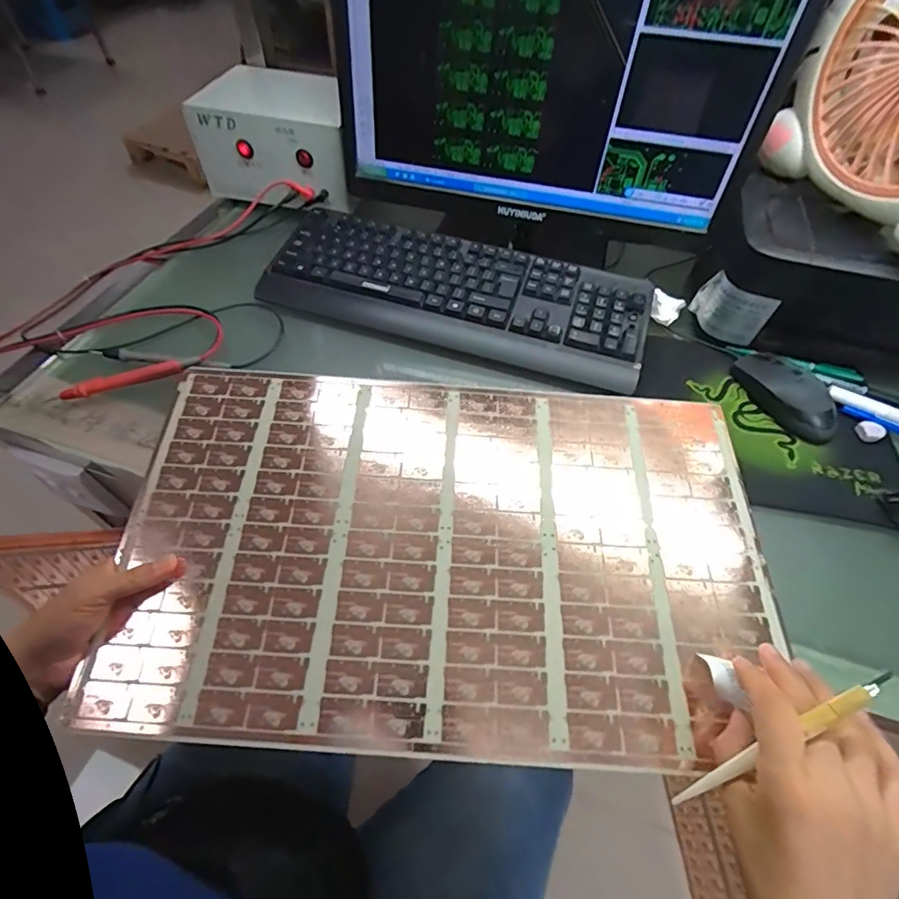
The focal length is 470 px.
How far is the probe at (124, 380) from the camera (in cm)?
45.6
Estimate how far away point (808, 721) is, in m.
0.27
